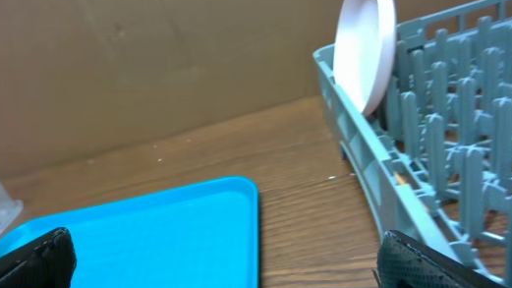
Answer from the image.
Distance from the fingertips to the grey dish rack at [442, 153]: 26.3 centimetres.
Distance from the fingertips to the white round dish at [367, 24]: 42.0 centimetres.
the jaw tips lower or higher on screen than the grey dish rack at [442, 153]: Lower.
